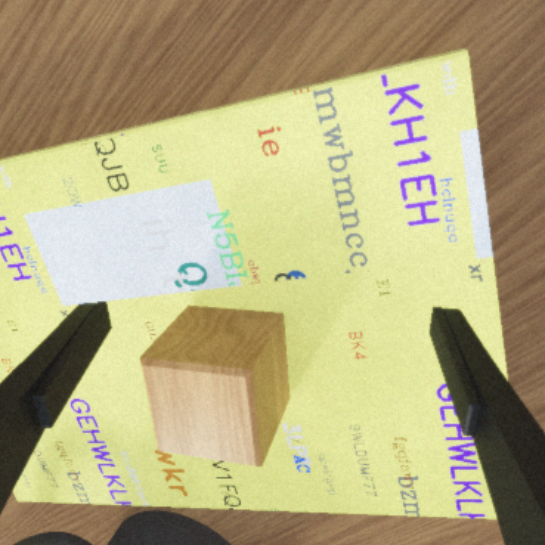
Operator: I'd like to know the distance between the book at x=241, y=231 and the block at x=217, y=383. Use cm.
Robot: 4 centimeters.
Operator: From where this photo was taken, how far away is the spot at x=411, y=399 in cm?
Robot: 15 centimeters.
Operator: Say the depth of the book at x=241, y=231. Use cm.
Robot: 14 centimeters.
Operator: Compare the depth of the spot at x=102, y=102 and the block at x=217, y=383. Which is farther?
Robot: The spot at x=102, y=102.
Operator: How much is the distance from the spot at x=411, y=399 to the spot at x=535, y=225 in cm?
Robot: 6 centimeters.
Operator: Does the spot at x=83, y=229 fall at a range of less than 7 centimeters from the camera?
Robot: No.
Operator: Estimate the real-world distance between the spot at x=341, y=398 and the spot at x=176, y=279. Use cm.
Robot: 6 centimeters.
